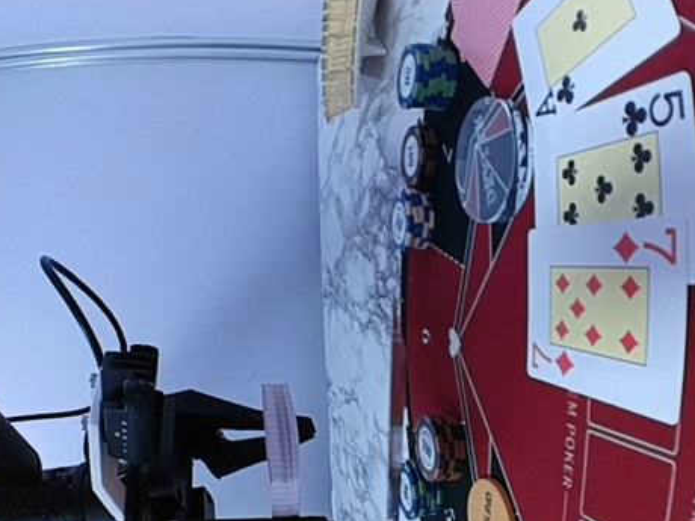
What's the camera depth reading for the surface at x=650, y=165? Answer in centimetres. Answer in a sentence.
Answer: The surface at x=650, y=165 sits 14.2 cm from the camera.
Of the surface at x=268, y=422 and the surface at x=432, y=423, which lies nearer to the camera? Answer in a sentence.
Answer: Of the surface at x=268, y=422 and the surface at x=432, y=423, the one in front from the camera's view is the surface at x=268, y=422.
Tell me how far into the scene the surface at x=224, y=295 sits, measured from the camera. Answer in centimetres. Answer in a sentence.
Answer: The surface at x=224, y=295 lies at roughly 73.1 cm from the camera.
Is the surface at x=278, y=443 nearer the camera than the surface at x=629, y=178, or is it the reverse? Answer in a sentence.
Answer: Between the surface at x=629, y=178 and the surface at x=278, y=443, the nearer to the camera turns out to be the surface at x=629, y=178.
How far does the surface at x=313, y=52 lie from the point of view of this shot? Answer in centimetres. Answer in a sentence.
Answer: Along the camera's viewing axis, the surface at x=313, y=52 is 77.8 cm out.
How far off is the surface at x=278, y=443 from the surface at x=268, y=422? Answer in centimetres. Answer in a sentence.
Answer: distance from the surface at x=268, y=422 to the surface at x=278, y=443 is roughly 1.4 cm
